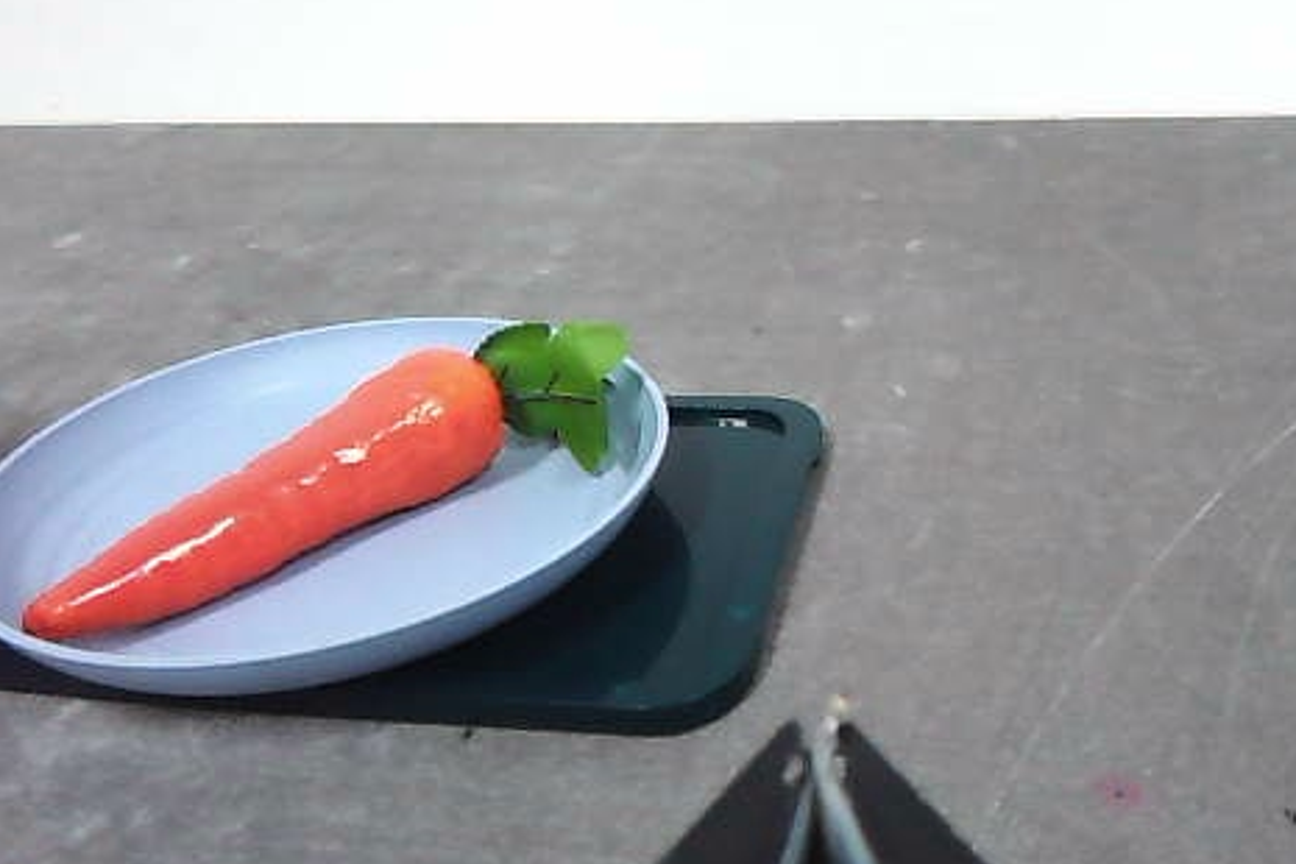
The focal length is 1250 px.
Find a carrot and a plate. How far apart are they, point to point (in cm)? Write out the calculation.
Carrot: at (419, 430), depth ≈ 37.0 cm
Plate: at (438, 572), depth ≈ 35.9 cm
Offset in the image plane ≈ 4.2 cm
Depth offset = 37.0 - 35.9 = 1.1 cm
Distance = √(offset in the image plane² + depth offset²) = √(4.2² + 1.1²) = 4.3 cm
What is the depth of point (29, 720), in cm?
32.7
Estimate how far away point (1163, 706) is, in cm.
31.1
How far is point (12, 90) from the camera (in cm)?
79.8
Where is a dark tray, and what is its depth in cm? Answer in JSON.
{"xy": [648, 648], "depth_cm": 33.0}
